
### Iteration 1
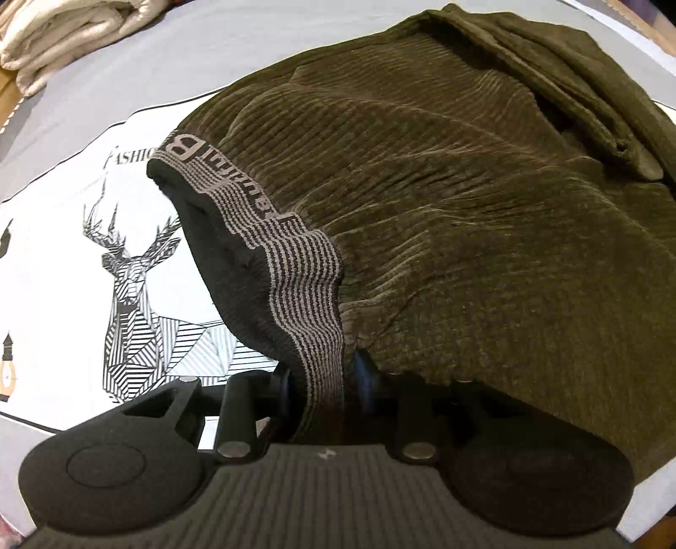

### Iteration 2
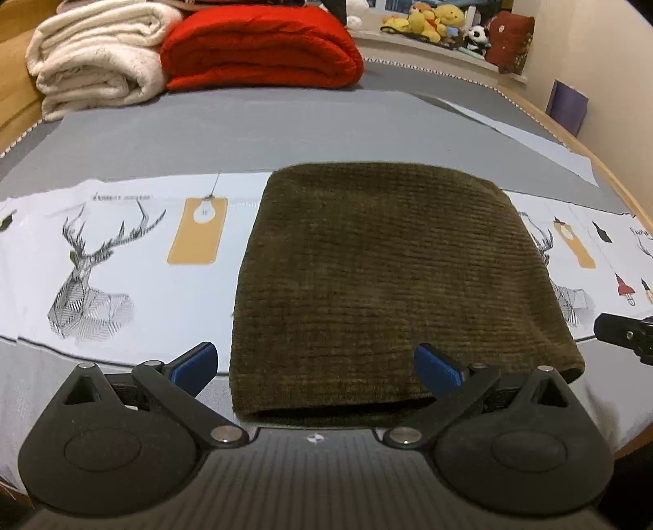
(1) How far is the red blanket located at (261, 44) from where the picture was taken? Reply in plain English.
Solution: About 603 millimeters from the camera.
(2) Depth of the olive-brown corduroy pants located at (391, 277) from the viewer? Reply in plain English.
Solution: It's roughly 243 millimeters from the lens.
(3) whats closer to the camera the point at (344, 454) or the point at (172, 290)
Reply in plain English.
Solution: The point at (344, 454) is nearer.
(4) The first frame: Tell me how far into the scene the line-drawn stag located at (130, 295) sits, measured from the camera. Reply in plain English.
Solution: About 189 millimeters.
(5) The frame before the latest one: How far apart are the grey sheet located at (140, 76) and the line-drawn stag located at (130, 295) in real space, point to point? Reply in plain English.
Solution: About 347 millimeters apart.
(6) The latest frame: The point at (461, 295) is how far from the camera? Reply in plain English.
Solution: I'd estimate 242 millimeters.
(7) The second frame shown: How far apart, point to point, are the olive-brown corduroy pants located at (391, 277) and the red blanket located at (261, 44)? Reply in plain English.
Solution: That's roughly 717 millimeters.
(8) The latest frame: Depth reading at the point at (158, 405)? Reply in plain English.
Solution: 70 millimeters.
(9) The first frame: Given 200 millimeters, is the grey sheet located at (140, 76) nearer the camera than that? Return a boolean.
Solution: False
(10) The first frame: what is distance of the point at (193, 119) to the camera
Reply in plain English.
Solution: Somewhere near 179 millimeters.
